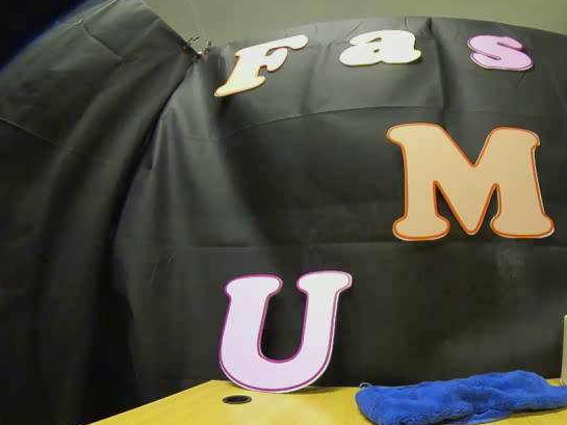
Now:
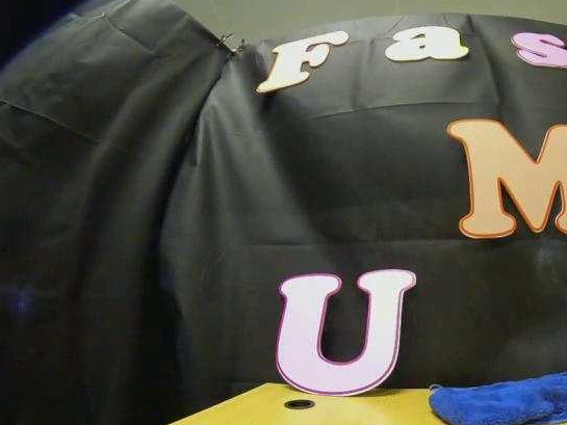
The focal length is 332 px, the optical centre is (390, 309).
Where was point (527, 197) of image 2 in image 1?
[462, 200]
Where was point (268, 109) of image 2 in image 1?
[224, 113]
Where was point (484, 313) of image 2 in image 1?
[417, 313]
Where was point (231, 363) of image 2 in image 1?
[179, 360]
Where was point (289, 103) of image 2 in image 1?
[243, 107]
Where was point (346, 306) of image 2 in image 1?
[287, 306]
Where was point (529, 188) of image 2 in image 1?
[464, 191]
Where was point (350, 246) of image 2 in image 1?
[291, 248]
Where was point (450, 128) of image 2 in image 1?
[390, 132]
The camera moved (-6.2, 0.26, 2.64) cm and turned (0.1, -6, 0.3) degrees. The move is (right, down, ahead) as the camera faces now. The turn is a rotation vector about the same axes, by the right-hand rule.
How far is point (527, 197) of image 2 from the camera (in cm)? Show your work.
Match in image 1: (462, 200)
Lens distortion: too large to triangulate
Depth ≈ 62.8 cm
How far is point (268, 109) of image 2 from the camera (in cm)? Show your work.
Match in image 1: (224, 113)
Lens distortion: too large to triangulate
Depth ≈ 72.2 cm
